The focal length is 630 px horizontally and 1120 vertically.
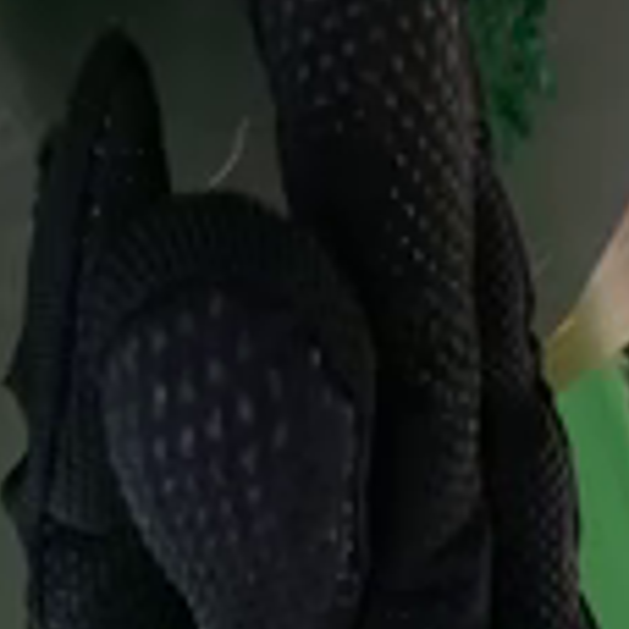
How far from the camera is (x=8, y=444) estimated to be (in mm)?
174

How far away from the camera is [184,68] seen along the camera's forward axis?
125 mm

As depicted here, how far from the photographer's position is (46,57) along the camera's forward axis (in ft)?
0.35

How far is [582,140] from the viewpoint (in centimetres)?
22.6

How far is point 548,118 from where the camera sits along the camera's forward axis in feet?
0.66

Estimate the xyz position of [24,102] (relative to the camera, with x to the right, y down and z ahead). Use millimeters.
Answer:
(-50, -21, 111)

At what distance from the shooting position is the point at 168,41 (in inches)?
4.68

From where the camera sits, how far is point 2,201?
12.1 cm

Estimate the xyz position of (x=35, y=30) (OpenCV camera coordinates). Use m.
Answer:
(-0.045, -0.026, 0.104)

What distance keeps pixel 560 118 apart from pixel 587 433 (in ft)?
4.02

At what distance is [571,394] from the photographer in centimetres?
132.8

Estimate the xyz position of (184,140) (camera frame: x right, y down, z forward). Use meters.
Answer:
(-0.028, -0.021, 0.137)

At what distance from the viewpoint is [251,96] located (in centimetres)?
13.8
